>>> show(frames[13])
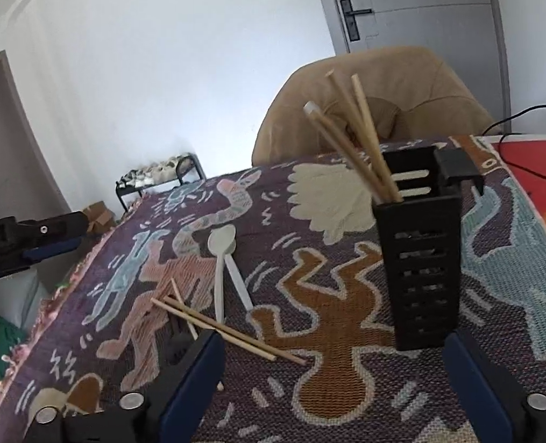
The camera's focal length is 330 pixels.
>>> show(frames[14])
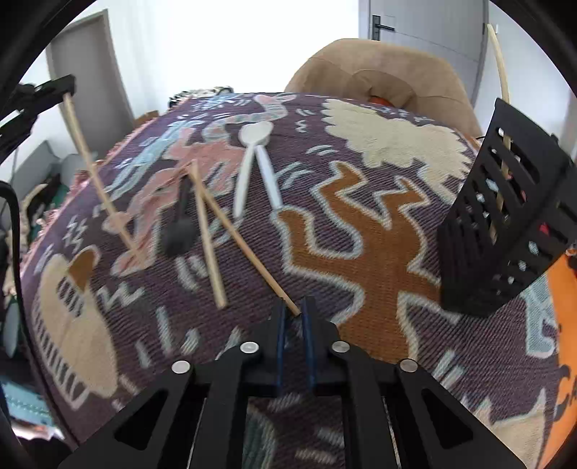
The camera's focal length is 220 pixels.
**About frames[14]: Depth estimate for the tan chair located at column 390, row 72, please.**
16.4 in

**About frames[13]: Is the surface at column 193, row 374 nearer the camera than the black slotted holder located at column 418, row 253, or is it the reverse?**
the surface at column 193, row 374

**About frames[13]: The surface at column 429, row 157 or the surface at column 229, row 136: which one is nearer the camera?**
the surface at column 429, row 157

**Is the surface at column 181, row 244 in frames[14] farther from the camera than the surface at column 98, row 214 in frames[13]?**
no

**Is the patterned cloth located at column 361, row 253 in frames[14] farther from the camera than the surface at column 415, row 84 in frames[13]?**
no

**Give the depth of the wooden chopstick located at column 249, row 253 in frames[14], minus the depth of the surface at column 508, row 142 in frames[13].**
-10.8 in

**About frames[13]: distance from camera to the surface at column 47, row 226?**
8.1 in

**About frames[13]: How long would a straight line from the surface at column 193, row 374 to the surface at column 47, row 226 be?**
7.6 in

